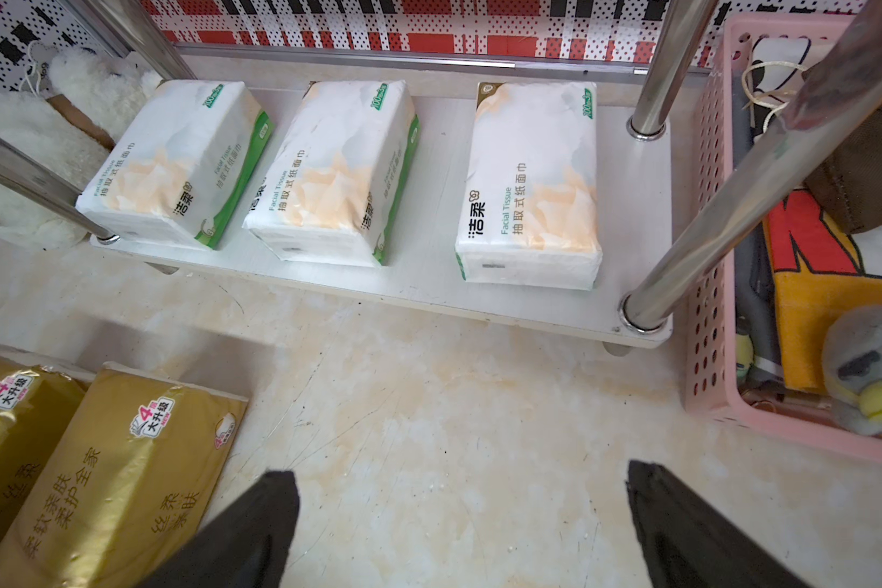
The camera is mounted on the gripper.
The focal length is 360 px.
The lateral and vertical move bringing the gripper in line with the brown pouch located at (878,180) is 10.5 inches right and 1.7 inches up.
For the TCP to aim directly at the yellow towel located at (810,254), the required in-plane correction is 9.1 inches right and 0.0 inches up.
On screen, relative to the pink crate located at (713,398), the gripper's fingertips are lower.
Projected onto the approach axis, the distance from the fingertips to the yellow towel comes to 6.5 inches.
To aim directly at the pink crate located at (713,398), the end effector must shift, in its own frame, down.
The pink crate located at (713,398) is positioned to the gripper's right.
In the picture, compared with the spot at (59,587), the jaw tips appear higher.
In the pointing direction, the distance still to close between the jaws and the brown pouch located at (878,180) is 6.9 inches.
